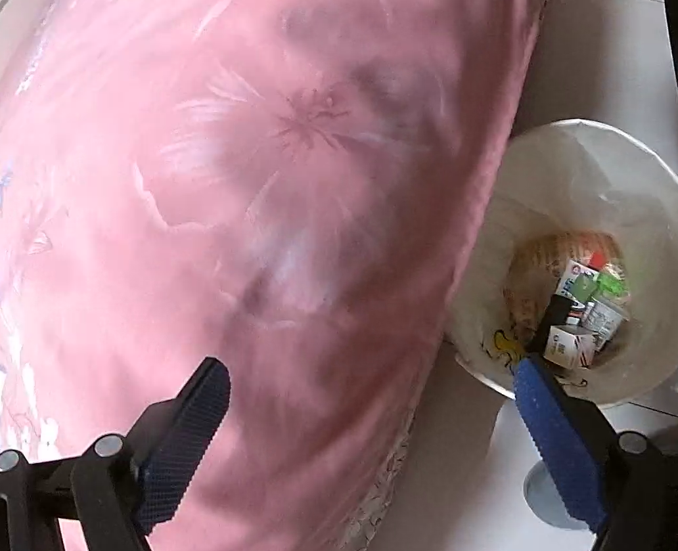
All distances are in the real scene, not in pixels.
(1) Measure the spot at (x=542, y=96) to the spot at (x=307, y=544), straight line.
Solution: 70.7 centimeters
(2) Q: distance between the spot at (x=399, y=536) and the spot at (x=192, y=361)?
Solution: 60.2 centimeters
(3) Please tell me the depth of the spot at (x=477, y=446) as seen from the camera.
Solution: 53.8 centimeters
